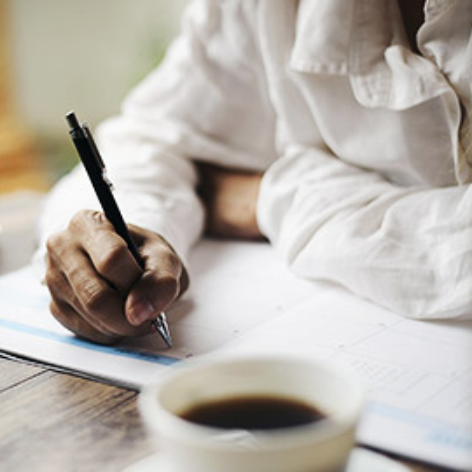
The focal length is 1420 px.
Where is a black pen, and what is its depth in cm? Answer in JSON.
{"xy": [107, 198], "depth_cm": 81.4}
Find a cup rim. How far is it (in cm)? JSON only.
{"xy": [257, 437], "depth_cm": 60.4}
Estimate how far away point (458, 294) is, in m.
0.779
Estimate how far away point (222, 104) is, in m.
1.017
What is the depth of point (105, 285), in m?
0.784
